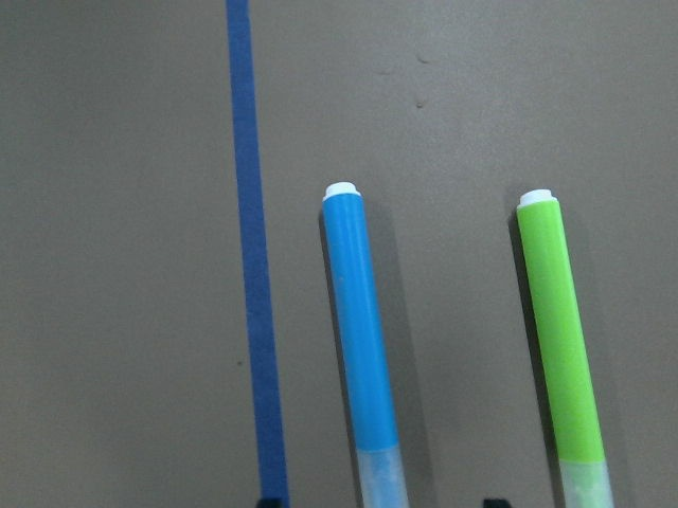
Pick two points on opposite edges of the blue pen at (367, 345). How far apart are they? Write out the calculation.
True size ≈ 1.6 cm
Opposite edges: (340, 350), (384, 343)
Apparent size = √((384 - 340)² + (350 - 343)²) = 45 px
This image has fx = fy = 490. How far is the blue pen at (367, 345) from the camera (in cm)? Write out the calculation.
Depth = focal length · true size / apparent size = 490 · 1.6 / 45 = 17.4 cm
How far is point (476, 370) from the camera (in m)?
0.184
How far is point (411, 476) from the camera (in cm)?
17.7
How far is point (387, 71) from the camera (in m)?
0.210
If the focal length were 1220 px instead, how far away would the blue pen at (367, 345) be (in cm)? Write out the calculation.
Depth = focal length · true size / apparent size = 1220 · 1.6 / 45 = 43.4 cm
